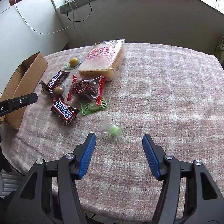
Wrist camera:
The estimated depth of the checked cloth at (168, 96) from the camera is 17 centimeters.
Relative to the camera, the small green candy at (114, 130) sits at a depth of 16 centimeters.
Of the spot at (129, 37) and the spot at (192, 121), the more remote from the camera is the spot at (129, 37).
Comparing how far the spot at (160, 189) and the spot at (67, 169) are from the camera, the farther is the spot at (160, 189).
